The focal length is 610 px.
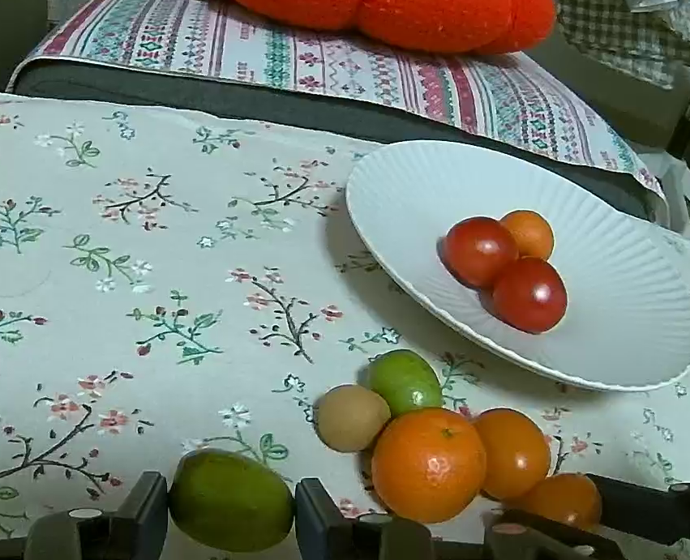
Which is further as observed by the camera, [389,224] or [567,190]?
[567,190]

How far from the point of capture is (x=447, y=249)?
321 mm

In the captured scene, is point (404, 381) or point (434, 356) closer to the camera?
point (404, 381)

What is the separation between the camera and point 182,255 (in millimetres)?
291

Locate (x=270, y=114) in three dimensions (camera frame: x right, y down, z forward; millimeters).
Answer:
(-50, -120, 423)

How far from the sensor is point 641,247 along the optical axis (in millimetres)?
361

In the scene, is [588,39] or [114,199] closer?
[114,199]

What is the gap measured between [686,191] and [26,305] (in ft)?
5.177

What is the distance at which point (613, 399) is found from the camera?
29.4cm

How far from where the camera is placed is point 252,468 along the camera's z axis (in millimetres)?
149

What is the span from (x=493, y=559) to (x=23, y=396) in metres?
0.184

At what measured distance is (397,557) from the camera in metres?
0.088

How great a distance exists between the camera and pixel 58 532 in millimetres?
85

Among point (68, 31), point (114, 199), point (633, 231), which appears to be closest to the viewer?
point (114, 199)

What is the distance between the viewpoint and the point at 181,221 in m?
0.314

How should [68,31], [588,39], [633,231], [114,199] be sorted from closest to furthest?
1. [114,199]
2. [633,231]
3. [68,31]
4. [588,39]

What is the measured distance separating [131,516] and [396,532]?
5.1 centimetres

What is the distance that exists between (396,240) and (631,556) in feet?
0.623

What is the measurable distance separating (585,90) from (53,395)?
2.090 metres

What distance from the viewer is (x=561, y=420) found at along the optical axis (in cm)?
26.9

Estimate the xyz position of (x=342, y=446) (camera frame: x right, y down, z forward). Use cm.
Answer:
(0.0, 6.1, 21.9)

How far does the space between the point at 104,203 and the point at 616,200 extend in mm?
430

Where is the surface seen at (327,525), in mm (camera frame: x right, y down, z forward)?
(-2, 49, 114)
